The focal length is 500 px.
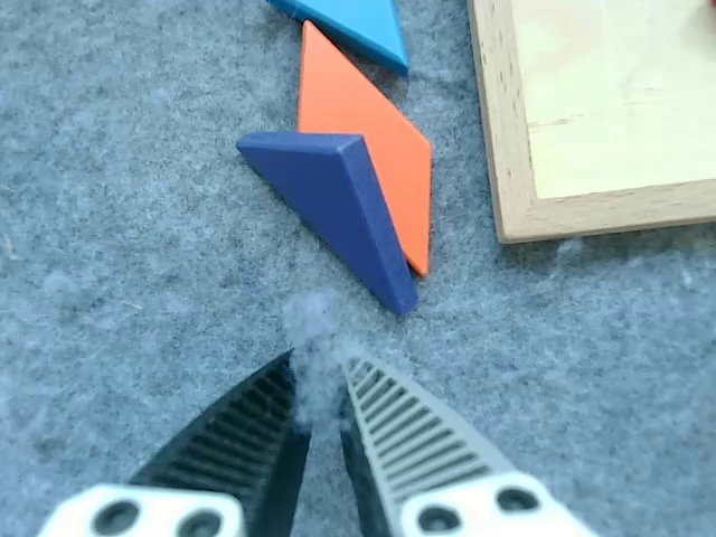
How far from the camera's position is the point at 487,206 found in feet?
0.451

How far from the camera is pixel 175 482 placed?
82 millimetres

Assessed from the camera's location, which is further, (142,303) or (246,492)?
(142,303)

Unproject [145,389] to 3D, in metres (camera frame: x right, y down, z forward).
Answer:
(-0.059, 0.034, 0.141)

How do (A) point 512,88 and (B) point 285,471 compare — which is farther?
(A) point 512,88

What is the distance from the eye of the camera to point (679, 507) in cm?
12.6

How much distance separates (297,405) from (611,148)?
103 millimetres

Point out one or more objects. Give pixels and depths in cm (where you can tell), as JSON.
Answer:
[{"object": "orange parallelogram", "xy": [375, 145]}, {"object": "navy triangle", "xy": [336, 207], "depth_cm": 12.0}]

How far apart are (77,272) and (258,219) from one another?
55 mm

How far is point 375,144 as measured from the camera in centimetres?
13.2

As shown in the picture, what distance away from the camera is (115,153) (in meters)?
0.149

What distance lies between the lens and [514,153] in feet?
0.424

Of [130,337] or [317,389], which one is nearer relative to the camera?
[317,389]

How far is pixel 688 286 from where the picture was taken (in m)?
0.131

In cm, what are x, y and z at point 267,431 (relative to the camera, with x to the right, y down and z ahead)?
(-1.8, 3.2, 10.0)

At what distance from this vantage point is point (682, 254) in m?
0.131

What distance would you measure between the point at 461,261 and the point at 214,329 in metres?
0.071

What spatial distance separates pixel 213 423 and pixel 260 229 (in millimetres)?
61
